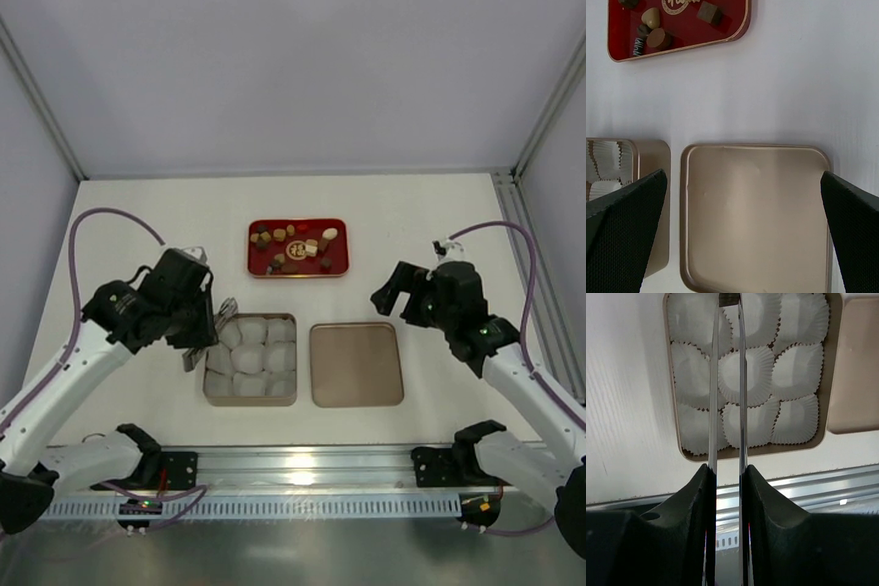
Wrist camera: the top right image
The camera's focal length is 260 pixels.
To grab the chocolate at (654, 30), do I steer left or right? For the chocolate at (654, 30), it's left.
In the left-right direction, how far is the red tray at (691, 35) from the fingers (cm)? It's 7.1 centimeters to the left.
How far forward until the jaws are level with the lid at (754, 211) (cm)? 4.8 centimeters ahead.
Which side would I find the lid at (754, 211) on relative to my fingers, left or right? Right, as far as I can tell.
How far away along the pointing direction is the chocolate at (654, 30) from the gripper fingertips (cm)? 25.4 centimeters or so.
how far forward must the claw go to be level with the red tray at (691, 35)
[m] Around 0.240 meters to go.
